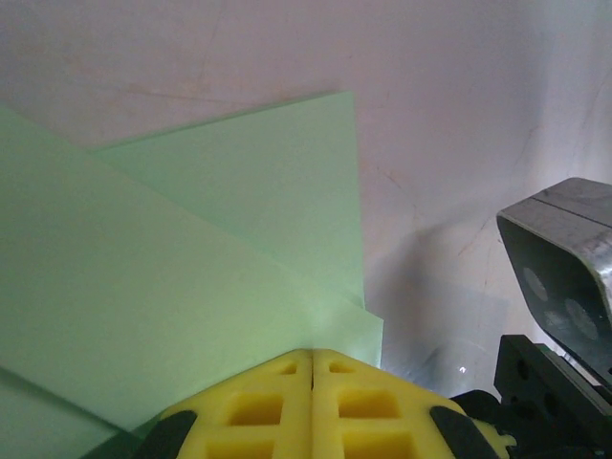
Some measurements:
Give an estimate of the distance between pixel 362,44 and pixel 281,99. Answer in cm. 2.8 cm.
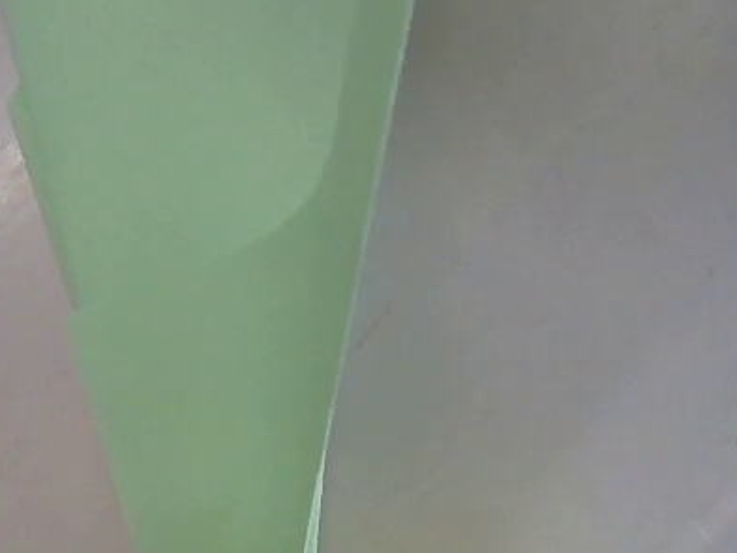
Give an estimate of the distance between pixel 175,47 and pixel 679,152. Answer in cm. 7.7 cm.
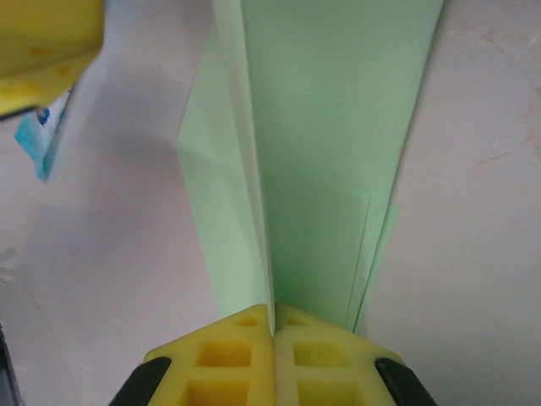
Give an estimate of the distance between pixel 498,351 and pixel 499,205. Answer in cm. 3.0 cm.
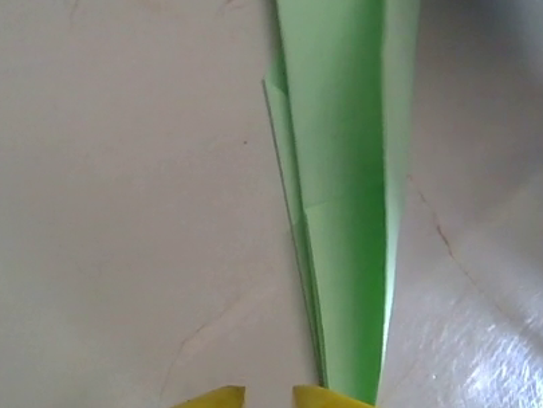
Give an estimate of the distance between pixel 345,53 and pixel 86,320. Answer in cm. 10.7 cm.
